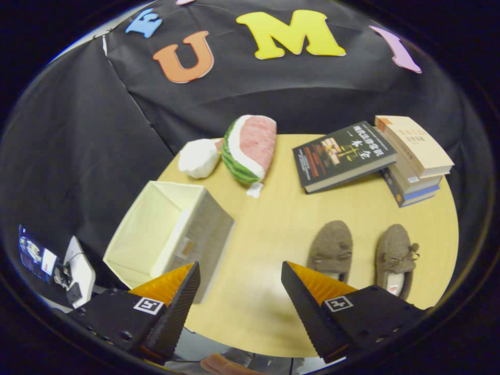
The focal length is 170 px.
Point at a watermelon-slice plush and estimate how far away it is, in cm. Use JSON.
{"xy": [248, 148], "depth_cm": 43.3}
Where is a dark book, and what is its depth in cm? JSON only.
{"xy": [341, 154], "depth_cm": 36.3}
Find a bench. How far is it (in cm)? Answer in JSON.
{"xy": [271, 218], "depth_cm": 40.4}
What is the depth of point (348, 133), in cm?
37.6
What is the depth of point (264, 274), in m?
0.31
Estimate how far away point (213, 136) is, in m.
0.86
